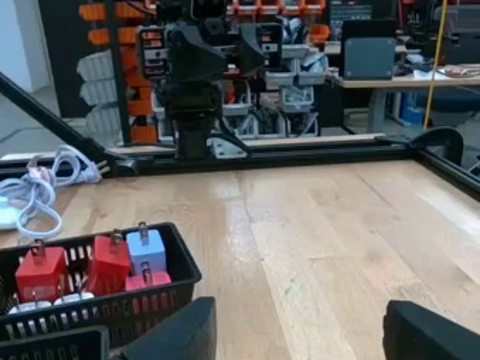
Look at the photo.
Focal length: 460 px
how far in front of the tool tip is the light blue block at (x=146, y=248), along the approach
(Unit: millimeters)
Around 241 millimeters.
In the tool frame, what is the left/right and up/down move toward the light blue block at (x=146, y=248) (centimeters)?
Left by 9.8 centimeters / down by 8.3 centimeters.
